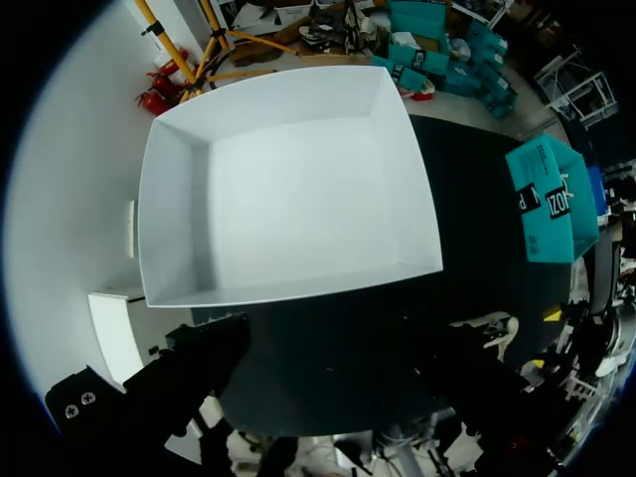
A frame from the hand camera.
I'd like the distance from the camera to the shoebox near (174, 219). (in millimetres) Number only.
289
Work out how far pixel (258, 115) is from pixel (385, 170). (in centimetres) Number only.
24.4
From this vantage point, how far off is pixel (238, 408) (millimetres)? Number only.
333
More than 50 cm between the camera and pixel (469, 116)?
yes
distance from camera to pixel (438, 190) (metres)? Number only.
0.354
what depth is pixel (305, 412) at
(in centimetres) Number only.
33.4
